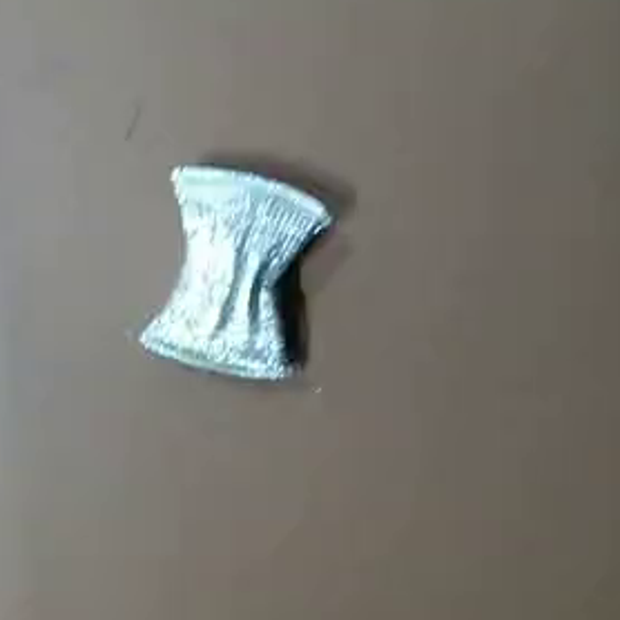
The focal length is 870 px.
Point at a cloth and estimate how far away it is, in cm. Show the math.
Pixel: (237, 273)
Opposite edges: (215, 371), (259, 172)
Span in the image = √((259 - 215)² + (371 - 172)²) = 204 px
Physical span ≈ 12.1 cm
Distance = focal length · physical span / span in the image = 870 · 12.1 / 204 = 51.6 cm
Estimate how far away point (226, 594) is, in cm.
59.5
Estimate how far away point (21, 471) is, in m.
0.575
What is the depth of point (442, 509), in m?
0.574
